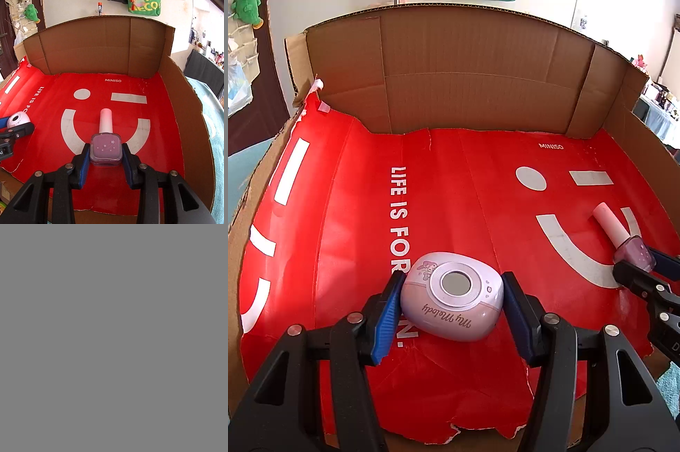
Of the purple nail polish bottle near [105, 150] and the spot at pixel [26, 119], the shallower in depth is the purple nail polish bottle near [105, 150].
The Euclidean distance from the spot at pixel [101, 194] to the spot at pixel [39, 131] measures 12.9 centimetres.
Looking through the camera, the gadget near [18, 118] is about 12.3 centimetres away.
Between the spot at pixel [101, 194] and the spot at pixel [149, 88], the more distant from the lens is the spot at pixel [149, 88].
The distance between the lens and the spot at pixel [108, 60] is 21.3 centimetres.
